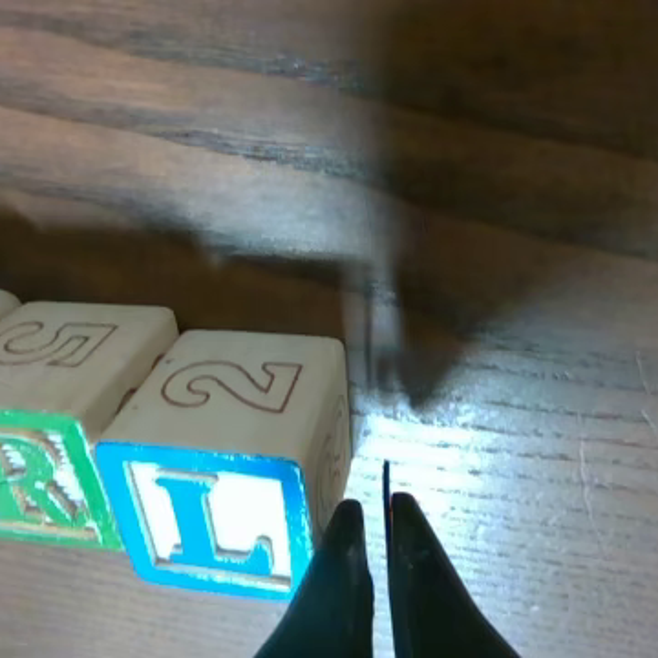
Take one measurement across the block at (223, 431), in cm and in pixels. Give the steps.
Actual span ~ 4.1 cm
Edges: (213, 591), (230, 334)
Span in pixels = sqrt((230 - 213)**2 + (591 - 334)**2) = 258 px
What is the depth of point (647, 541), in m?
0.113
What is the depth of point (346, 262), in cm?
9.4
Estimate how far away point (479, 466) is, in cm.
11.0
